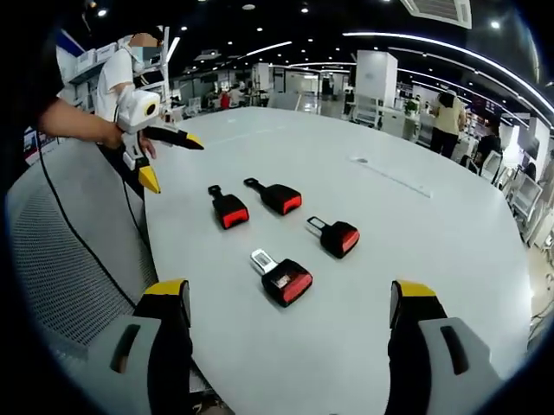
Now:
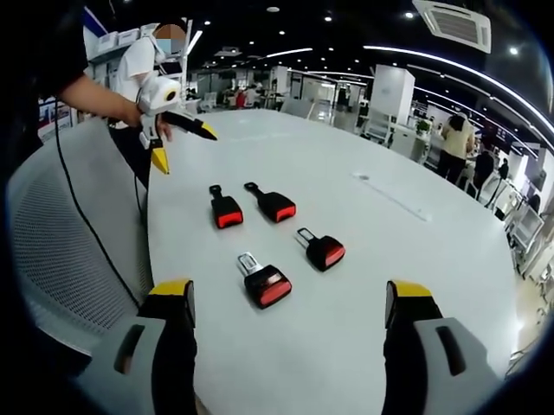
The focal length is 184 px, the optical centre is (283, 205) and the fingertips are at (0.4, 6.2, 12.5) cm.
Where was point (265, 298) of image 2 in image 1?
[287, 295]
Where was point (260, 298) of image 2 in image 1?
[283, 296]
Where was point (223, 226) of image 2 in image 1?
[229, 226]
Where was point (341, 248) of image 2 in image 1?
[355, 232]
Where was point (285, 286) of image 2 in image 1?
[306, 279]
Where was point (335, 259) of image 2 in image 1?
[351, 244]
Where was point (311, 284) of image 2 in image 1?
[330, 272]
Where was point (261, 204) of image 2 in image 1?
[265, 198]
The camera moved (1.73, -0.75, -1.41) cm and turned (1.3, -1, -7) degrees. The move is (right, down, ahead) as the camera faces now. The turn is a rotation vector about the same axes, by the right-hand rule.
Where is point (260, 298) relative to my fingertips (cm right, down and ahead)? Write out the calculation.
In image 1: (283, 296)
Lens distortion: small
Without the rotation = (283, 296) rotated by (-1.3, 1, 7) degrees = (275, 301)
Shift in x = 275 − 260 = 15 px
Pixels from centre = 275 − 283 = -8 px
Depth = (focal length × move right − pixels from centre × move ahead) / shift = (184 × 1.73 − (-8) × (-1.41)) / 15 = (318.32 − 11.28) / 15 = 307.04 / 15 = 20.5 cm
Right of the camera ≈ -2.8 cm
Down from the camera ≈ 11.6 cm
From the fingertips = (right, down, depth) − fingertips = (-2.8, 11.6, 20.5) − (0.4, 6.2, 12.5) = (-3.2, 5.4, 8.0) cm
If I closed now, would that point be between the fingertips? no
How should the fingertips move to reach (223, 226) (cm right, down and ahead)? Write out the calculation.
In image 1: (229, 226)
Lens distortion: small
Without the rotation = (229, 226) rotated by (-1.3, 1, 7) degrees = (230, 224)
Shift in x = 230 − 223 = 7 px, too small to triangulate
Depth by eye ≈ 32.9 cm
Right of the camera ≈ -11.1 cm
Down from the camera ≈ 4.1 cm
From the fingertips = (right, down, depth) − fingertips = (-11.1, 4.1, 32.9) − (0.4, 6.2, 12.5) = (-11.5, -2.1, 20.4) cm
If I closed now, would that point be between the fingertips? no
